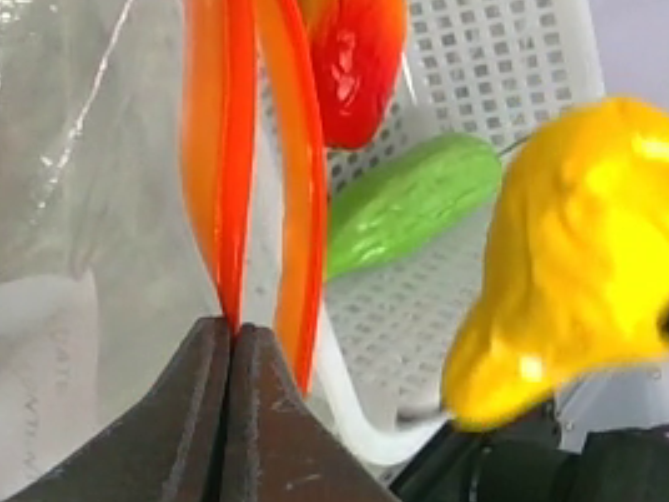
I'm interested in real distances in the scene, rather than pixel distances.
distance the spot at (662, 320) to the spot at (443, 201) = 303mm
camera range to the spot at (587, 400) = 761mm
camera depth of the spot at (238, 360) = 126mm
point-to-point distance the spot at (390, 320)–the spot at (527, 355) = 250mm
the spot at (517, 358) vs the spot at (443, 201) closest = The spot at (517, 358)
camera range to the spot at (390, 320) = 476mm
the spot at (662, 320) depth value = 211mm
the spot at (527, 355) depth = 226mm
